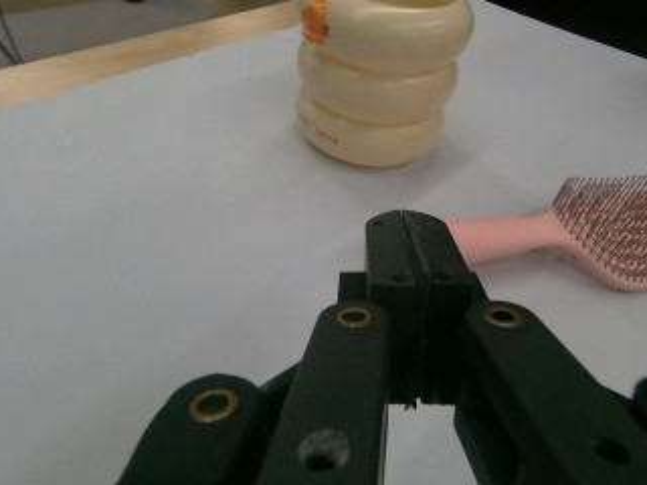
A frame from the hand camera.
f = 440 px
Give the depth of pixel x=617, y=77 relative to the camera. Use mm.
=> about 430 mm
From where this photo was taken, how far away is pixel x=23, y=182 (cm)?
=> about 26.0 cm
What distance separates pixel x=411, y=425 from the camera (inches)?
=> about 6.9 in
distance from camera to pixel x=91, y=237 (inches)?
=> about 9.3 in
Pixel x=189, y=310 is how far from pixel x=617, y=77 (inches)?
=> about 18.6 in
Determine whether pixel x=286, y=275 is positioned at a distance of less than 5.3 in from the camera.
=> no
